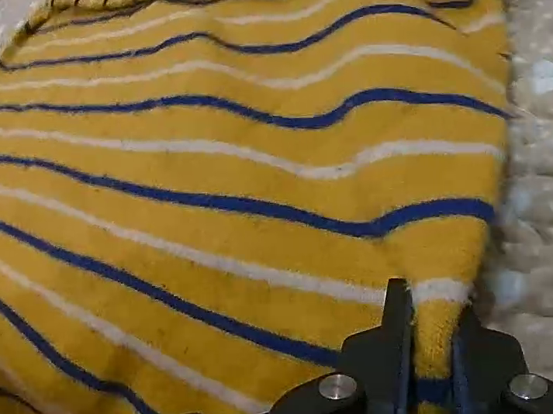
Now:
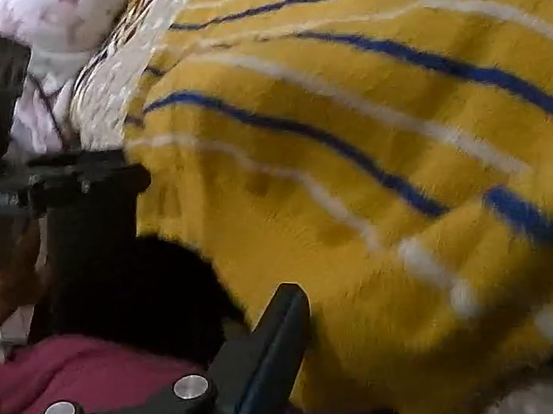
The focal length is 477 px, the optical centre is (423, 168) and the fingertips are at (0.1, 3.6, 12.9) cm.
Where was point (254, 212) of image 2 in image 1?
out of view
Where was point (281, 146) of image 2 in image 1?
[3, 405]
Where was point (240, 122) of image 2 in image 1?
out of view
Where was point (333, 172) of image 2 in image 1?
out of view
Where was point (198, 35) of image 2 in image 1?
out of view
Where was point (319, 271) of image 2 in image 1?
out of view
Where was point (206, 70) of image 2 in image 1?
out of view
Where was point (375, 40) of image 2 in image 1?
[53, 348]
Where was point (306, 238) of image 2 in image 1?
out of view
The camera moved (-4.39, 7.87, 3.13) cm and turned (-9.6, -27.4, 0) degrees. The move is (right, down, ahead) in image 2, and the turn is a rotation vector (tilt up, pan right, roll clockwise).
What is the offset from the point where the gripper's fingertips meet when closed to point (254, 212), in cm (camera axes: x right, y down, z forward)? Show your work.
In image 1: out of view, so can't triangulate
Depth: about 17.8 cm
Right of the camera: about -6.6 cm
Down from the camera: about 1.7 cm
Offset = (right, down, depth) - fingertips = (-6.6, 1.7, 17.8) - (0.1, 3.6, 12.9) = (-6.7, -1.9, 4.9) cm
Between the fingers? no
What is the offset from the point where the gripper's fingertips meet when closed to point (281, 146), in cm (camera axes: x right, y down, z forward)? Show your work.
In image 1: (3, 405)
Lens distortion: too large to triangulate
Depth: about 16.7 cm
Right of the camera = (x - centre x) * depth / focal length = (281 - 423) * 16.7 / 477 = -5.0 cm
Down from the camera = (y - centre y) * depth / focal length = (146 - 168) * 16.7 / 477 = -0.8 cm
Offset = (right, down, depth) - fingertips = (-5.0, -0.8, 16.7) - (0.1, 3.6, 12.9) = (-5.1, -4.4, 3.8) cm
Between the fingers? no
